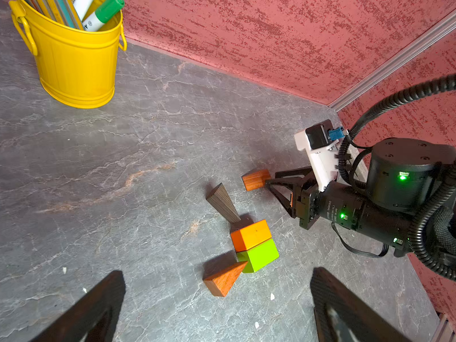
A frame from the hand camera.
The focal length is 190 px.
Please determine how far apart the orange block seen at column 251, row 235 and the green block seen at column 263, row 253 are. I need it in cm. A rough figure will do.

3 centimetres

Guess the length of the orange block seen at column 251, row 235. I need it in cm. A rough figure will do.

7 centimetres

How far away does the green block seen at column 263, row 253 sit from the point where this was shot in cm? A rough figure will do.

30 centimetres

